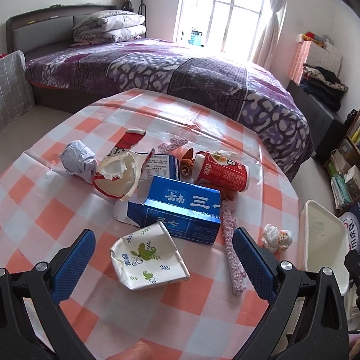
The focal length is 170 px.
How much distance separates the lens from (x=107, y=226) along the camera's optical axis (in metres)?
0.221

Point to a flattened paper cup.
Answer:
(149, 260)

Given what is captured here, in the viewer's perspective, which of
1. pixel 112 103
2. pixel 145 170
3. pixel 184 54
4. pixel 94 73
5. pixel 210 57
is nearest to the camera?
pixel 145 170

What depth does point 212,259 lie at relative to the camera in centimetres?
22.0

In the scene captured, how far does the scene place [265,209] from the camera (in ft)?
0.964

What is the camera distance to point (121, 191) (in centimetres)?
21.9

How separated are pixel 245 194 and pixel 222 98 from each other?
356 mm

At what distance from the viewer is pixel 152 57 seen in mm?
589

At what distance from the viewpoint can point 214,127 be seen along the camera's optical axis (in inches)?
16.81

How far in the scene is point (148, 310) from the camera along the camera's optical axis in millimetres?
160

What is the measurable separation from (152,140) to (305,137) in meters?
0.534

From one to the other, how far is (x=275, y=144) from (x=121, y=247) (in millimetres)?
544

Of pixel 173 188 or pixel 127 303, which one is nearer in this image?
pixel 127 303

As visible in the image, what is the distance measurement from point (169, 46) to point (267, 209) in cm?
134.5

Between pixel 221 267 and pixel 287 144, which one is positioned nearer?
pixel 221 267

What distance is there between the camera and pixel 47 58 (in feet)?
2.246

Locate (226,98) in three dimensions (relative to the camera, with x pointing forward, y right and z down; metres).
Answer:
(0.504, 0.158, -0.267)

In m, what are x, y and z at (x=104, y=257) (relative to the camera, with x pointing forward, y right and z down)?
(0.193, -0.097, 0.103)
